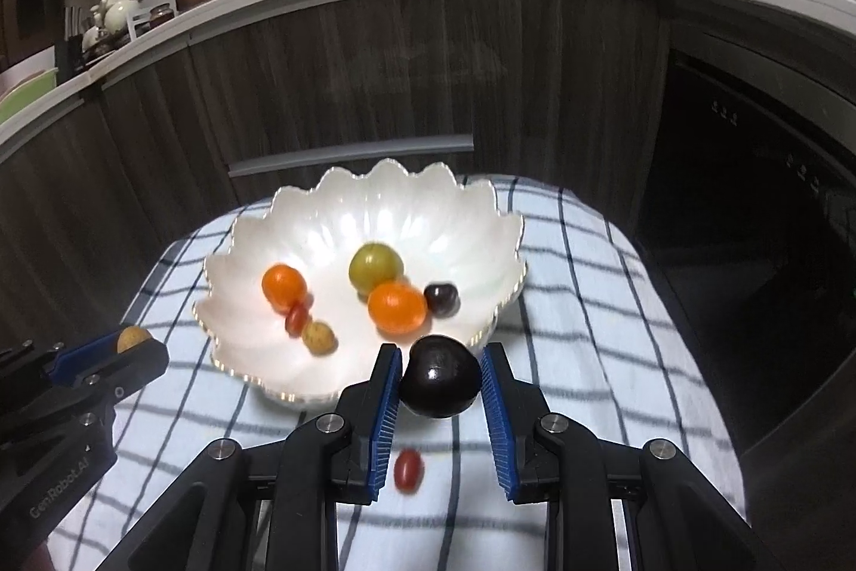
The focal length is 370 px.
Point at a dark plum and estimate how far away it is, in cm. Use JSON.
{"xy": [440, 375], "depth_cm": 10.9}
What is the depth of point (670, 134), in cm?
59.7
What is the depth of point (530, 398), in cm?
8.5
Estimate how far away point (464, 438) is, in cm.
22.7
